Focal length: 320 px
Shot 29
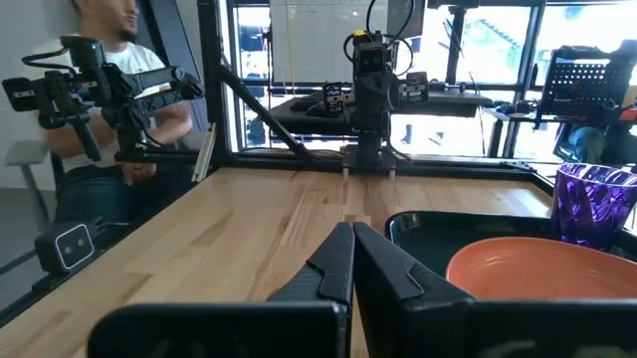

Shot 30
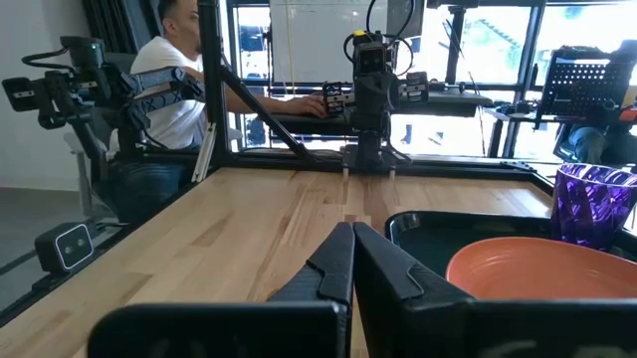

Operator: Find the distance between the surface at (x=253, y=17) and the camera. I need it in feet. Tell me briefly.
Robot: It's 10.5 feet away.
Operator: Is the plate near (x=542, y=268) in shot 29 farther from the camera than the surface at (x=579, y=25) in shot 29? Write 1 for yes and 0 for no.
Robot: 0
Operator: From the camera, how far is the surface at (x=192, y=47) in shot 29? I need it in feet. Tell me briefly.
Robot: Somewhere near 9.2 feet.
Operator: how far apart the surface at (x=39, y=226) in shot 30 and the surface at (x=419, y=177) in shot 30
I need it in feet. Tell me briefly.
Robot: I get 8.2 feet.
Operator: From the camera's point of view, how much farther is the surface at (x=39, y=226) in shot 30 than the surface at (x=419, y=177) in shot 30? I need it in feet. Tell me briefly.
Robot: Around 4.4 feet deeper.
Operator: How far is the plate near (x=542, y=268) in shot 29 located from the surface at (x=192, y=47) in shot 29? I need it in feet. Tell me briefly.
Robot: Close to 10.1 feet.
